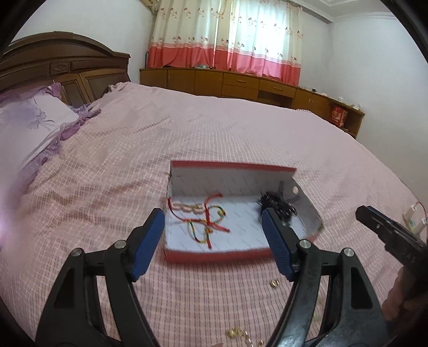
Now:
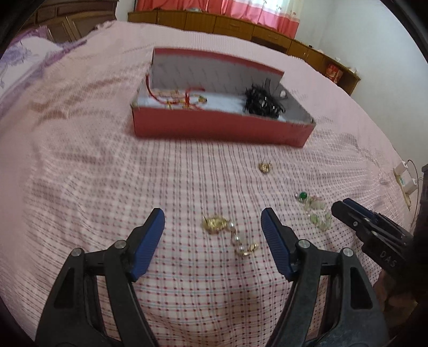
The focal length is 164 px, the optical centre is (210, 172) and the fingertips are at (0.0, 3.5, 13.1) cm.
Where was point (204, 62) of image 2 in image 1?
[220, 172]
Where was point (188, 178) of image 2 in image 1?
[214, 303]
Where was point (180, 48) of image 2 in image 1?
[196, 161]
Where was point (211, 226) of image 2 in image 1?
[232, 334]
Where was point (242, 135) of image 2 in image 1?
[257, 259]
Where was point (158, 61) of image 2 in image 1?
[176, 173]
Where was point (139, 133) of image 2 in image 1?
[171, 263]
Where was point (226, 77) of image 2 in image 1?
[241, 181]
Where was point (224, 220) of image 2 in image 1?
[241, 330]
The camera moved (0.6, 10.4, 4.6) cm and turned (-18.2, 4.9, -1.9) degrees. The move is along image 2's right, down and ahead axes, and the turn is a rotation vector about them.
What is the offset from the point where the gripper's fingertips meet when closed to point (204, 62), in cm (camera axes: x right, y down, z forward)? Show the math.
In image 1: (220, 172)
Lens distortion: too large to triangulate
Depth ≈ 25.1 cm
Right of the camera ≈ -1.1 cm
Down from the camera ≈ -20.0 cm
Offset = (right, down, depth) − fingertips = (-1.1, -20.0, 25.1) − (0.0, 3.5, 13.1) = (-1.1, -23.5, 12.0) cm
Is that point where the fingertips would close? no
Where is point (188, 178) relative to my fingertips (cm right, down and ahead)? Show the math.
In image 1: (214, 303)
Lens distortion: too large to triangulate
Depth ≈ 16.0 cm
Right of the camera = (x − centre x) × depth / focal length = (188 − 210) × 16.0 / 164 = -2.1 cm
Down from the camera = (y − centre y) × depth / focal length = (178 − 172) × 16.0 / 164 = 0.6 cm
Offset = (right, down, depth) − fingertips = (-2.1, 0.6, 16.0) − (0.0, 3.5, 13.1) = (-2.1, -2.9, 2.9) cm
Is that point where the fingertips would close? no
